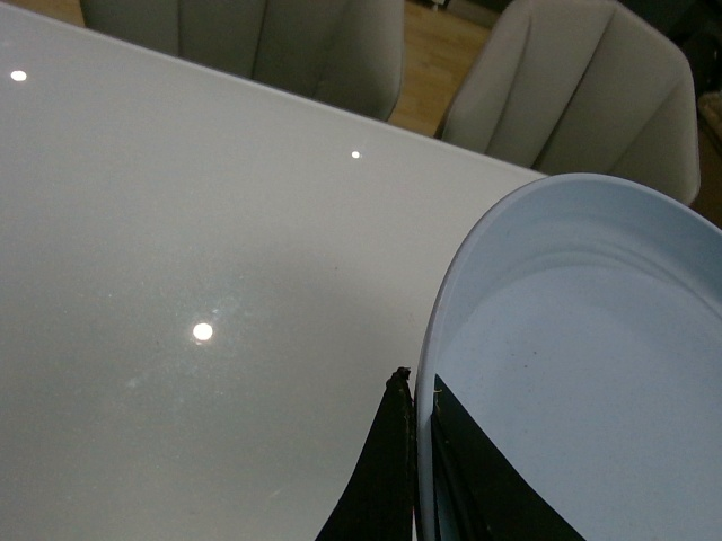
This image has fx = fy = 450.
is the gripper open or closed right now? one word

Closed

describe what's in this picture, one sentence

A dark gripper is at the rim of a round white dish over a glossy pale table, with cream padded chairs and a wood floor behind it.

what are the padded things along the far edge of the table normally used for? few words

Sitting on

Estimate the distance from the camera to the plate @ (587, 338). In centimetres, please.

14.8 cm

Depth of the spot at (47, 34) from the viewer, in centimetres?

54.5 cm

